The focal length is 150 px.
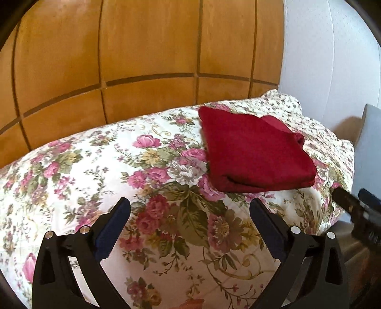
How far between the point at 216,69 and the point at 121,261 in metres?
0.742

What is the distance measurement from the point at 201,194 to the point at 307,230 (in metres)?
0.197

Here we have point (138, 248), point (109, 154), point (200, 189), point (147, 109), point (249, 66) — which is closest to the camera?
point (138, 248)

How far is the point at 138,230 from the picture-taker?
16.2 cm

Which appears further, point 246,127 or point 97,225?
point 246,127

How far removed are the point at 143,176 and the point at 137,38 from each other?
482 millimetres

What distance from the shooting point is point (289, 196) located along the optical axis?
21.0 centimetres

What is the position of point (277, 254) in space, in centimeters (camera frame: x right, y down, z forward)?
(5.0, 5.6, 6.1)

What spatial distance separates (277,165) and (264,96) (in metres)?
0.845

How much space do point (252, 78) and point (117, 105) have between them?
2.485 ft

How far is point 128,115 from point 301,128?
761 mm

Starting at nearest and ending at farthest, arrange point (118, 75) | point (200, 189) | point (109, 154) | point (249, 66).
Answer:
point (200, 189) → point (109, 154) → point (118, 75) → point (249, 66)

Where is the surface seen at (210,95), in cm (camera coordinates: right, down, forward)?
(9.6, -31.0, 65.9)

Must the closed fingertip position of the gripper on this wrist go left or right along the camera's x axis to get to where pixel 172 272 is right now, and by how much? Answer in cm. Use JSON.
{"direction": "left", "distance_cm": 2.0}

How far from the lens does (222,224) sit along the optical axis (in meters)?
0.177

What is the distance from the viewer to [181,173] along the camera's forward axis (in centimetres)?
25.3

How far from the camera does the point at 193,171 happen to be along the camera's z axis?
0.258m

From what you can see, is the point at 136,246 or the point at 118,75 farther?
the point at 118,75

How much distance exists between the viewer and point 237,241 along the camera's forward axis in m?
0.157

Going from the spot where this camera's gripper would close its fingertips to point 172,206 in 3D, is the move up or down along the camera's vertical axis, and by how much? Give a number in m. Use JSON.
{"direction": "down", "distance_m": 0.031}

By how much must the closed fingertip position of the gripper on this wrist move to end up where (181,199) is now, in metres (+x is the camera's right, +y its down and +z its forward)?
(-0.013, 0.024, 0.077)

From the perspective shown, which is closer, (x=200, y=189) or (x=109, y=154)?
(x=200, y=189)

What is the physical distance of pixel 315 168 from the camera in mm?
182

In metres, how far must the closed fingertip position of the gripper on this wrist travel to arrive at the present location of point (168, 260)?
0.083

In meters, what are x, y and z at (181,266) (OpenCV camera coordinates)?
(-0.010, 0.118, 0.130)

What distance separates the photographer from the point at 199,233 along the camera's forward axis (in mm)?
165

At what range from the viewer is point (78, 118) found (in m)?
0.407
